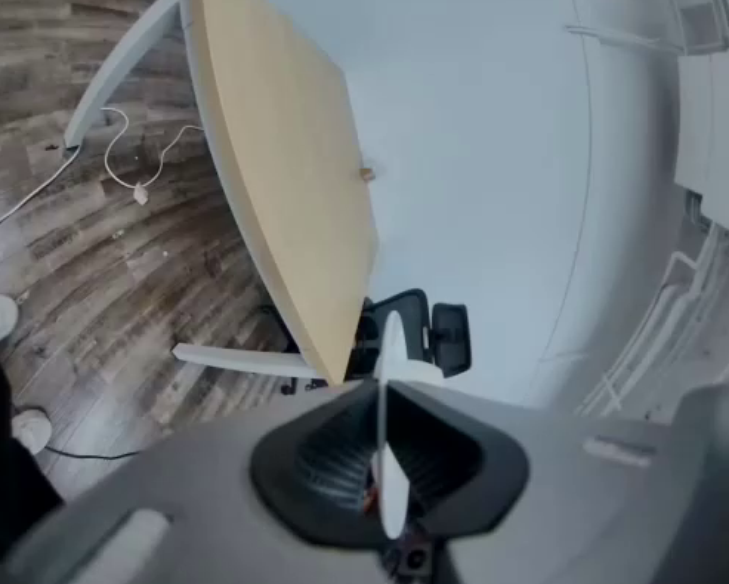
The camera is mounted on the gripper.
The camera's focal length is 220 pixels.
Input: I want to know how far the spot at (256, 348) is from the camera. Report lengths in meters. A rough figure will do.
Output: It's about 1.11 meters away.
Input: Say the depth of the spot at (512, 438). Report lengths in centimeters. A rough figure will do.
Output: Looks like 5 centimeters.
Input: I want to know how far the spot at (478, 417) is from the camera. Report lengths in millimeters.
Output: I'd estimate 68 millimeters.
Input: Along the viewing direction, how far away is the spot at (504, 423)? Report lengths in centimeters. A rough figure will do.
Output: Around 6 centimeters.
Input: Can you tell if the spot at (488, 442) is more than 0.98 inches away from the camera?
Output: Yes
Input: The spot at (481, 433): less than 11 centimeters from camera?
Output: Yes
